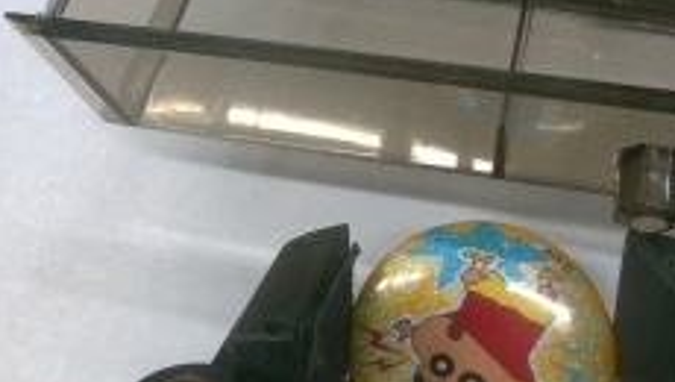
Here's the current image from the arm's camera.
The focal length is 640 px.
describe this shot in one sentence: A shiny round yellow badge with a cartoon character sits between dark gripper jaws, with a smoky clear plastic box behind it on a white surface.
The glittery ball located at <482, 351> closer than 7 inches to the lens? (yes/no) yes
What's the camera's distance to the smoky drawer box located at <564, 57>? A rough figure will do. ~6 inches
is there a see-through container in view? Yes, there's a smoky transparent one at the top.
Which is more close to camera, pixel <101, 365> or pixel <517, 51>? pixel <101, 365>
Pixel <611, 148> — depth? A rough figure will do. ~4 inches
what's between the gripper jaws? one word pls Badge
